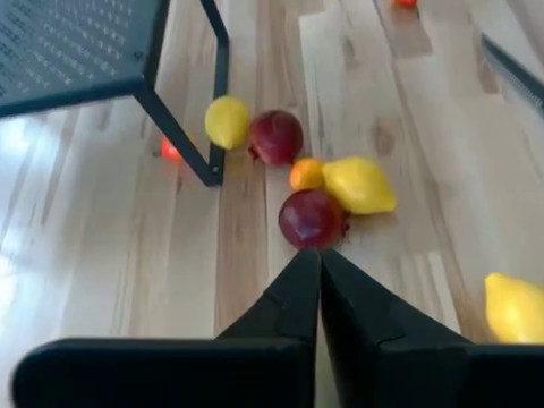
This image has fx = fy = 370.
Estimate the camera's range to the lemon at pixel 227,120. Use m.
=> 0.337 m.
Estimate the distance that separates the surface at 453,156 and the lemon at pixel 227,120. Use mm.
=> 203 mm.
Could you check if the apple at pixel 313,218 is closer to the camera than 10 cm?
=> No.
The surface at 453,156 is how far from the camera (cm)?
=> 31.4 cm.
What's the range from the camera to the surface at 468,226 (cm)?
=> 28.5 cm.
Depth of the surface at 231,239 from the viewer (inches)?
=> 12.4 in.
